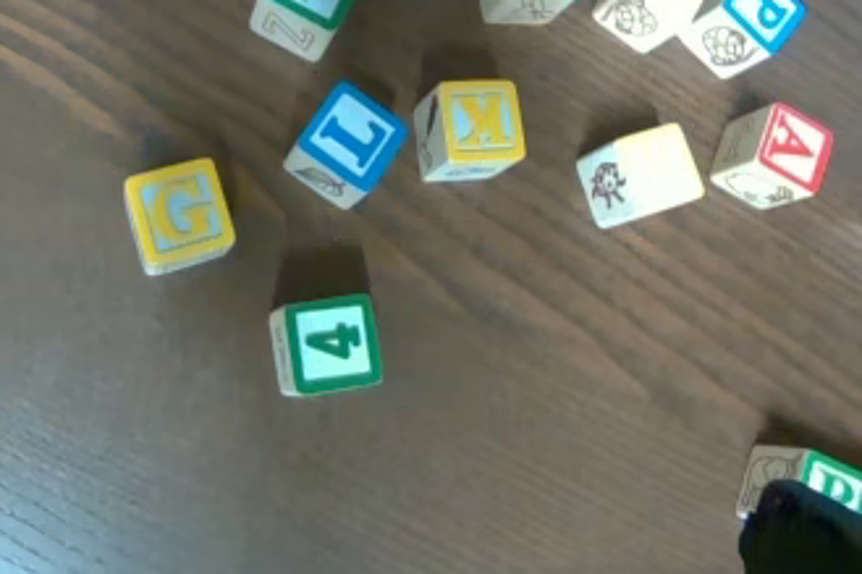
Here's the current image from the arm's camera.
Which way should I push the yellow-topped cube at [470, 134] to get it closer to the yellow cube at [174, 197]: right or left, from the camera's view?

left

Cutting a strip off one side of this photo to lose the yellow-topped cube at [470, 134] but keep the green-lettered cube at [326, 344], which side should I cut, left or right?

right

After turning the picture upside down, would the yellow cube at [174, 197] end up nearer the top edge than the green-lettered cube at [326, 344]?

no

